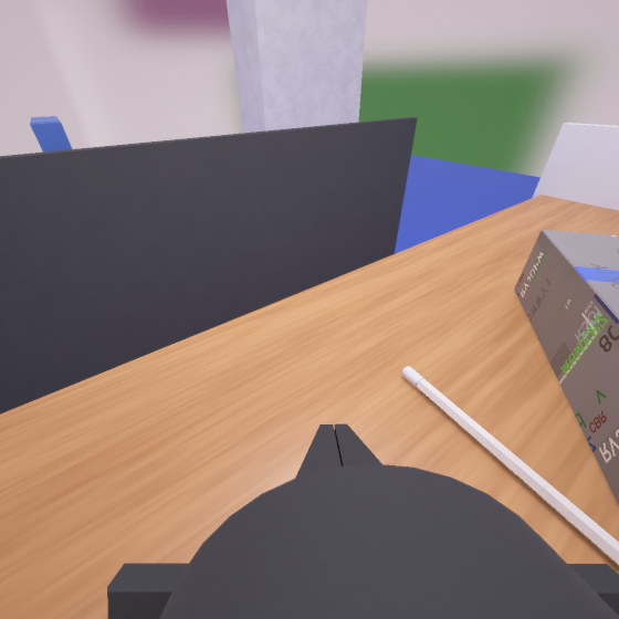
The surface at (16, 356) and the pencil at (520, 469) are 0.62 meters apart.
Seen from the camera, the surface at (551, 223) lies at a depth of 0.43 meters.
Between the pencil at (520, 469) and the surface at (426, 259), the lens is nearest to the pencil at (520, 469).
